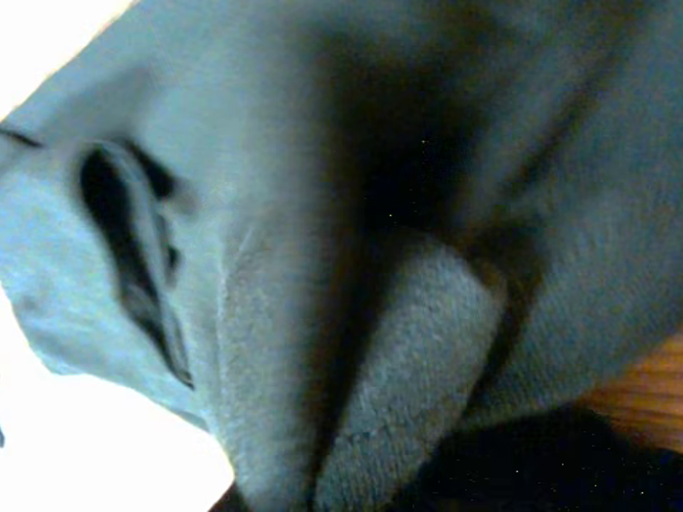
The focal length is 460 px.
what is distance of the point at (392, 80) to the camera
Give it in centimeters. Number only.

13.0

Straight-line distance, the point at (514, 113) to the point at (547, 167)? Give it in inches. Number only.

0.6

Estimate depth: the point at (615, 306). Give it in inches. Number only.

4.7

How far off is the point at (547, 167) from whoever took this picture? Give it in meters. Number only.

0.120

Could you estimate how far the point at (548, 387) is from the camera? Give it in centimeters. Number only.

12.9

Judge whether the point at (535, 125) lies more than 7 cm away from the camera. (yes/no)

Yes.

